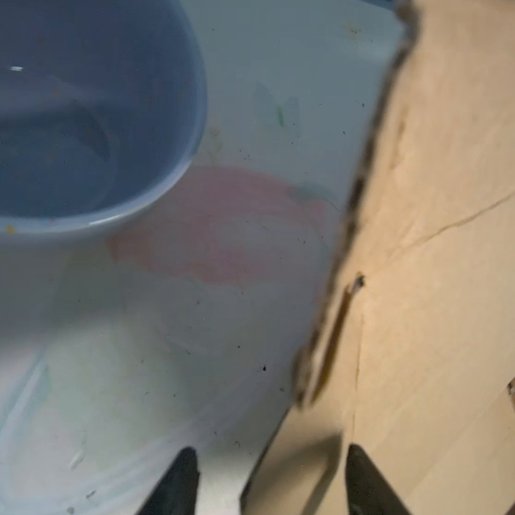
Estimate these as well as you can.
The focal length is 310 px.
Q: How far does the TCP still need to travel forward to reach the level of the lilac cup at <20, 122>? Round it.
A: Something like 10 centimetres.
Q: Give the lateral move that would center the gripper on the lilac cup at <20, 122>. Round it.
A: Just about 12 centimetres left.
